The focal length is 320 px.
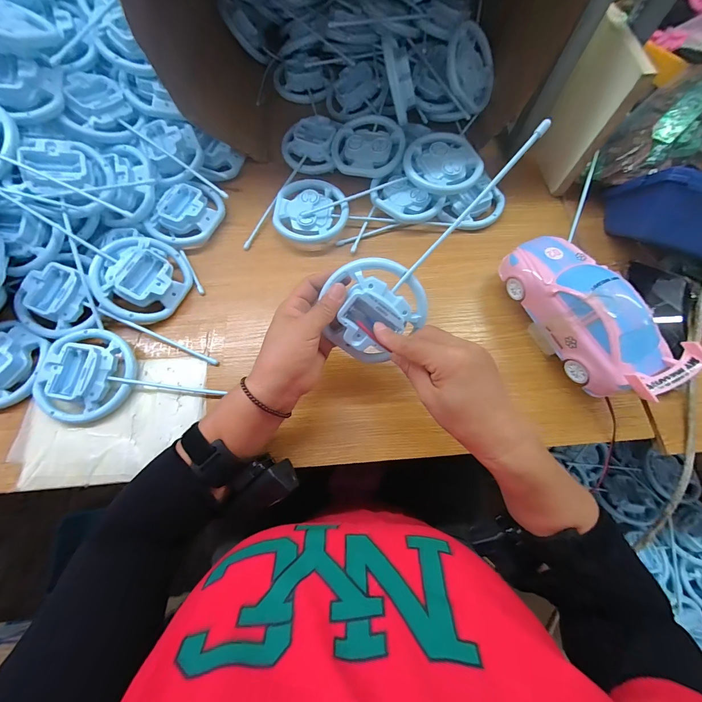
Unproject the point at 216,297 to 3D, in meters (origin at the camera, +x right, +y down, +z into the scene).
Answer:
(-0.174, -0.069, 0.415)

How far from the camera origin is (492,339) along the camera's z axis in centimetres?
40.7

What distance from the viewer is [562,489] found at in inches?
9.91

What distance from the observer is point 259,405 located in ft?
0.899

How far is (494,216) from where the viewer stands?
1.510 ft

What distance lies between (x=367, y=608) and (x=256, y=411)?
0.161 meters

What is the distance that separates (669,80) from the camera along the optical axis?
16.14 inches

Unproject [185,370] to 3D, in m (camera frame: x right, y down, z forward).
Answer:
(-0.195, 0.022, 0.375)

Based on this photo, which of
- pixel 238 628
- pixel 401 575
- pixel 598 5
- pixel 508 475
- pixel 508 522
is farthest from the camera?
pixel 598 5

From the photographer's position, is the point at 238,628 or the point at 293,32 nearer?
the point at 238,628

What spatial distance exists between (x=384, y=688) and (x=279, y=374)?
0.658 feet

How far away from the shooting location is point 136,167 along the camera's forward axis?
1.354 feet

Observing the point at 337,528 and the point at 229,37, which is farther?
the point at 229,37

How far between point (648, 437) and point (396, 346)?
1.102 ft

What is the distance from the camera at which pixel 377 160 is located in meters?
0.460

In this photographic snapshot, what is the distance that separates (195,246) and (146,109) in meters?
0.197

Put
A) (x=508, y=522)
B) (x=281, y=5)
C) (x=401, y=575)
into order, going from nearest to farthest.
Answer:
(x=401, y=575), (x=508, y=522), (x=281, y=5)

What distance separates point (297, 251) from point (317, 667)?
41.6 cm

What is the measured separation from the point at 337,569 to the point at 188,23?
64.2 centimetres

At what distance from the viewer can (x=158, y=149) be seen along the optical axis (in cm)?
43.0

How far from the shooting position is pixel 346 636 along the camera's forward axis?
182mm

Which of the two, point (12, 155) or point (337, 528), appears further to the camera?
point (12, 155)

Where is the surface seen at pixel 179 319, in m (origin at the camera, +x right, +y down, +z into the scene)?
(-0.216, -0.040, 0.404)
